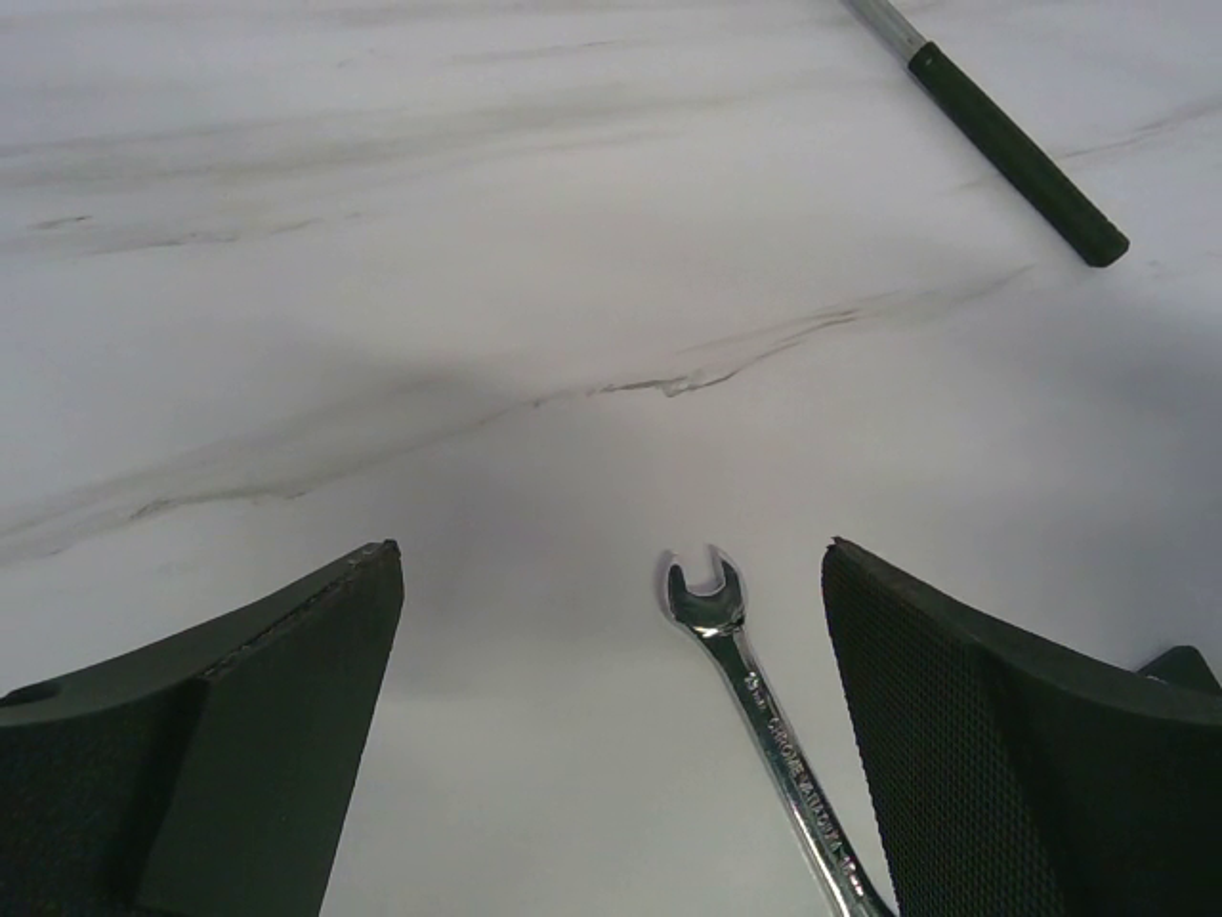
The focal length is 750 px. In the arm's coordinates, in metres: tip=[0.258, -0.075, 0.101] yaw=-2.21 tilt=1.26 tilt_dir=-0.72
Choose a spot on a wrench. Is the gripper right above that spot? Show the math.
Wrench: pixel (715, 619)
Where the gripper would land: (520, 624)
Gap right in the image ~ 0.063 m
Gap up in the image ~ 0.004 m
Image right, in the arm's axes = (cos(yaw), sin(yaw)) = (cos(-2.21), sin(-2.21)) = (-0.597, -0.803)
Image up, in the arm's axes = (-sin(yaw), cos(yaw)) = (0.803, -0.597)
Move = gap right * image right + gap up * image up = 0.063 * (-0.597, -0.803) + 0.004 * (0.803, -0.597) = (-0.034, -0.053) m
Target = tip + move = (0.258, -0.075) + (-0.034, -0.053) = (0.224, -0.128) m
Length of the move = sqrt((-0.034)**2 + (-0.053)**2) = 0.063 m
Lined up (within 0.02 m)? 0.063 >= 0.02, so no
